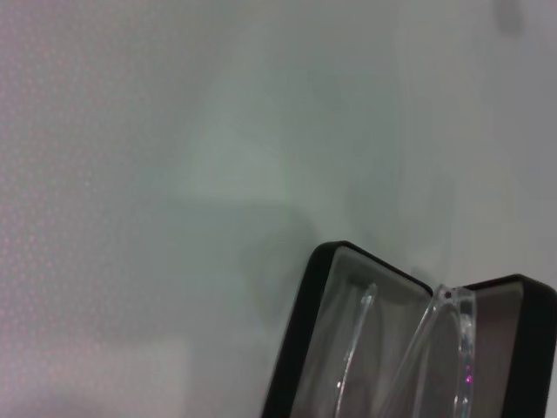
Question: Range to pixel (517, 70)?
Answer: 0.307 m.

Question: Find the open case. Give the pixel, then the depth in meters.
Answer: (300, 349), 0.191 m

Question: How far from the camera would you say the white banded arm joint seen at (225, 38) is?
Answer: Not visible.

